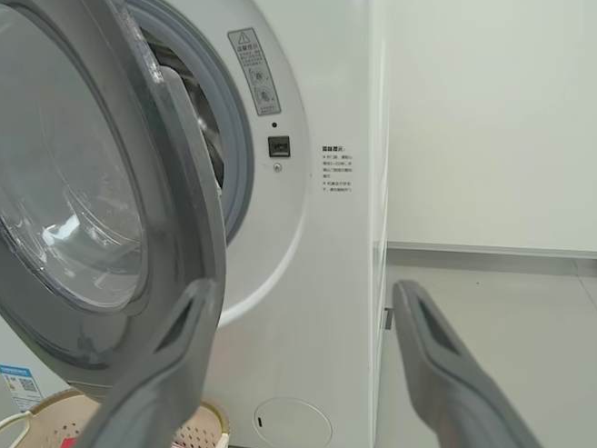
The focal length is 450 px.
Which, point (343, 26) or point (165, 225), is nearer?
point (165, 225)

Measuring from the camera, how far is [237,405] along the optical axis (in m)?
0.547

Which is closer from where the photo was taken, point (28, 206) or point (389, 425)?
point (28, 206)

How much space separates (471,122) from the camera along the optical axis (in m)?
0.894

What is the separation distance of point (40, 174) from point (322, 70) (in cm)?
33.2

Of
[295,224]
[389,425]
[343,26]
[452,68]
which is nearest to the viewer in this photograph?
[343,26]

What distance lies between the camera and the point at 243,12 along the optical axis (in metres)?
0.368

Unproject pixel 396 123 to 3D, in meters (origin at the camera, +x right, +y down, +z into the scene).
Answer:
(0.195, -0.205, 0.932)

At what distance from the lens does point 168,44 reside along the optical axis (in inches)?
15.25

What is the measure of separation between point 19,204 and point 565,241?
0.998 meters

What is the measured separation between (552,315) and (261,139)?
0.747 m

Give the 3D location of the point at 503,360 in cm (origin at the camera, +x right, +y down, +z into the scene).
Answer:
(34.9, 23.2, 76.8)

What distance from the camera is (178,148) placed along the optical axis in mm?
239

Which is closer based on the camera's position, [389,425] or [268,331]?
[268,331]

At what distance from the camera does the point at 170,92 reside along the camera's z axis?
0.773 ft

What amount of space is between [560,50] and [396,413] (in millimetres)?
673

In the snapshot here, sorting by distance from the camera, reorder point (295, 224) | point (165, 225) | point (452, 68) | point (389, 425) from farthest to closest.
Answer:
point (452, 68) > point (389, 425) > point (295, 224) > point (165, 225)

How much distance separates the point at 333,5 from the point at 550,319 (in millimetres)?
779

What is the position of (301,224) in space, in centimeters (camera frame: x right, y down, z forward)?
(0.1, 0.0, 42.8)

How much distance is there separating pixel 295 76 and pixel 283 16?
0.044 metres

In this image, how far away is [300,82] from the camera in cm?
36.9

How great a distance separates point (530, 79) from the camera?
2.734ft

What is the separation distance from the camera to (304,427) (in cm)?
53.9
